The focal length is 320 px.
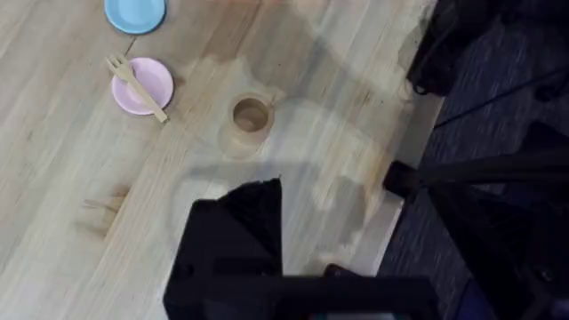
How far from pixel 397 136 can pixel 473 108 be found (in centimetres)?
102.7

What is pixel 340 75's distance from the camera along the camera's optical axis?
484mm

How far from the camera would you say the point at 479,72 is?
133.0cm

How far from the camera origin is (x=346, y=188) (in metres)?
0.47

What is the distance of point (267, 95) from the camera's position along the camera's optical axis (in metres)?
0.47

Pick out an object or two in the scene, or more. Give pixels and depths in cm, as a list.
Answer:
- wooden fork [136, 84]: 43.2 cm
- pink plate [157, 80]: 44.3 cm
- light blue plate [134, 13]: 45.1 cm
- brown cup-like container [250, 116]: 44.2 cm

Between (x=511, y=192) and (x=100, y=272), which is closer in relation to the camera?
(x=100, y=272)

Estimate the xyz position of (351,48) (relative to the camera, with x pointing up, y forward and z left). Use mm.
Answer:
(174, 491, -106)

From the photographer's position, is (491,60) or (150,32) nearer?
(150,32)

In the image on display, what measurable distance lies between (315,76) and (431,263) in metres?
1.02

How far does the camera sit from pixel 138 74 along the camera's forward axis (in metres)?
0.44

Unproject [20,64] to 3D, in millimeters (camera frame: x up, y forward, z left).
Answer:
(131, 430, 347)

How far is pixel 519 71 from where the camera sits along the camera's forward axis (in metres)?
1.35

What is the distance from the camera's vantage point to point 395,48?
19.71 inches

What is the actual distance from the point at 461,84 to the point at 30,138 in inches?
55.58

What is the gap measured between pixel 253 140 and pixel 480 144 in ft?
3.93

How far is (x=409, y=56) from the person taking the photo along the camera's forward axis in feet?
1.65
